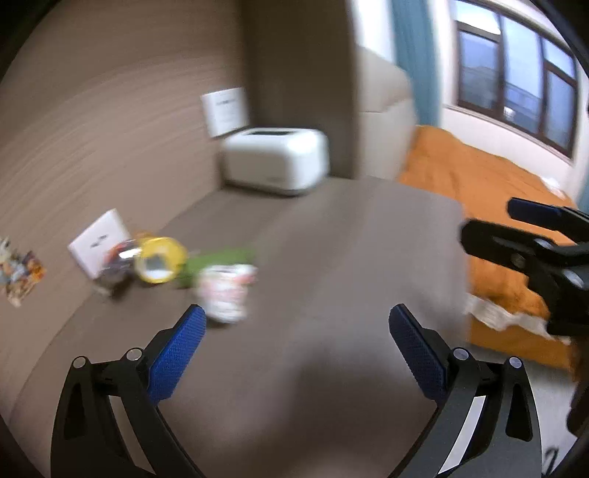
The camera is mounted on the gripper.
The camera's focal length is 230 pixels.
Looking at this photo, is point x=177, y=396 farther from the camera than point x=338, y=284? Nope.
Which is more close to camera, point x=154, y=191 or point x=341, y=160? Closer: point x=154, y=191
Could you figure out which of point x=168, y=226 and point x=109, y=260 is farther away? My answer is point x=168, y=226.
